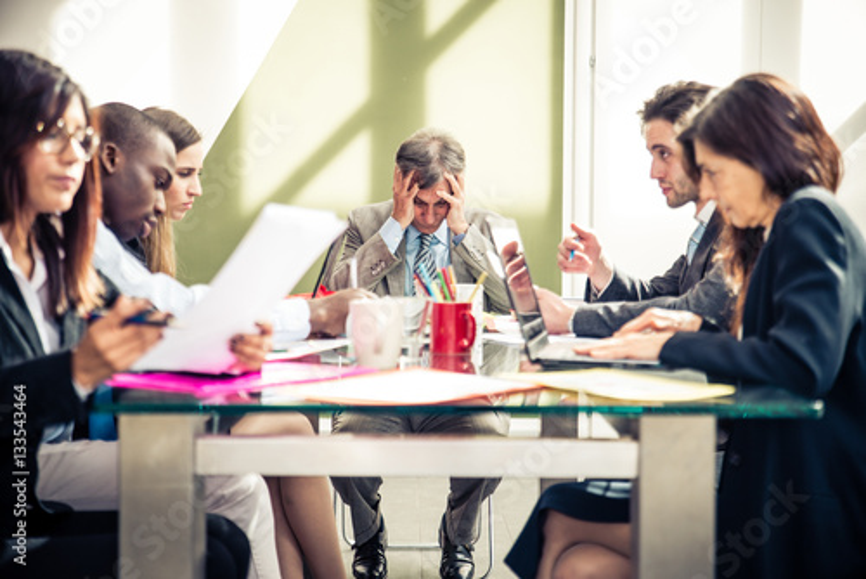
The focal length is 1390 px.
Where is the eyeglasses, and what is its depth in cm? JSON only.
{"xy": [63, 139], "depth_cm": 201.2}
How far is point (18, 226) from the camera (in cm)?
200.4
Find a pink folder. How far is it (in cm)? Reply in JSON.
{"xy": [234, 383], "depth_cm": 190.3}
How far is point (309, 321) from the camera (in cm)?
248.9
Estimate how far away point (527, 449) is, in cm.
176.7
